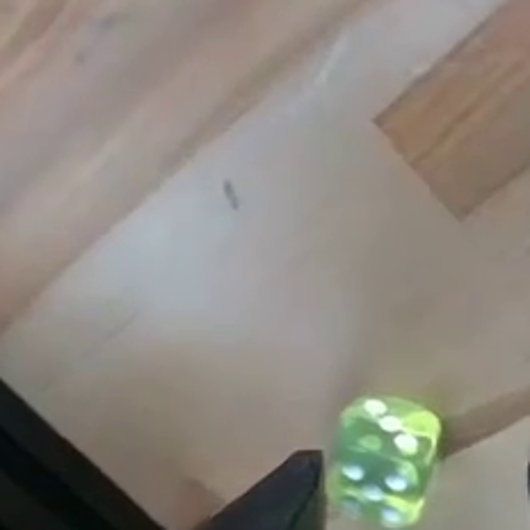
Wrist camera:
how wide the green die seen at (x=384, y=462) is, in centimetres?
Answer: 1.4cm
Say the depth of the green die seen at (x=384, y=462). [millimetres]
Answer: 105mm
